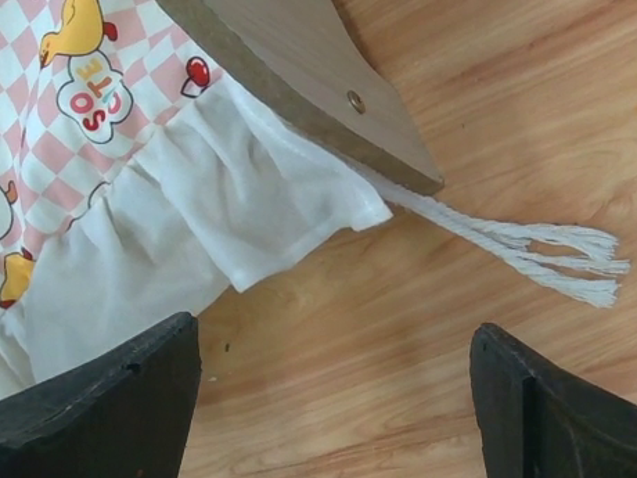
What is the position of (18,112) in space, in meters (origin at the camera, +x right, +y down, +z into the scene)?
(-0.152, -0.064, 0.313)

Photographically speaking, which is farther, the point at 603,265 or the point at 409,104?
the point at 409,104

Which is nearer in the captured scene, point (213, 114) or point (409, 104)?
point (213, 114)

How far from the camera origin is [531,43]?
13.24 inches

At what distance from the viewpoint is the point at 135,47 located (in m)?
0.28

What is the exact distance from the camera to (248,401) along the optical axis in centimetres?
40.5

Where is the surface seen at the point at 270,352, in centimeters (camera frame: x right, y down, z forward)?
(-3.1, 7.7, 40.1)

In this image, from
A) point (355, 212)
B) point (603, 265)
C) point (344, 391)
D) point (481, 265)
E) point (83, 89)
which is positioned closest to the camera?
point (355, 212)

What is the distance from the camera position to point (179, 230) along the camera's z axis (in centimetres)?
28.9

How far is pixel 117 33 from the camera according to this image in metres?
0.28

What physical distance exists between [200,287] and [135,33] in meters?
0.12

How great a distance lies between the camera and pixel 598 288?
297 mm

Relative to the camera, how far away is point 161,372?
0.400 feet

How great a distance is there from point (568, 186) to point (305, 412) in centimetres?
21.2

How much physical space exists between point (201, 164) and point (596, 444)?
0.22 meters

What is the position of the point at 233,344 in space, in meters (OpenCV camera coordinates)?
(-0.059, 0.074, 0.418)

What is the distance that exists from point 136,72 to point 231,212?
0.07 meters

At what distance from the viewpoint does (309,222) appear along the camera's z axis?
0.928 feet

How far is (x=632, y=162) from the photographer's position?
300 millimetres

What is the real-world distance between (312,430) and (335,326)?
0.07m

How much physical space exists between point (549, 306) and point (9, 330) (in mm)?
302

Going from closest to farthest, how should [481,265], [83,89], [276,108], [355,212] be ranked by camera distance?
[276,108] → [355,212] → [83,89] → [481,265]

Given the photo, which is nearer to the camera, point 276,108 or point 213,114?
point 276,108
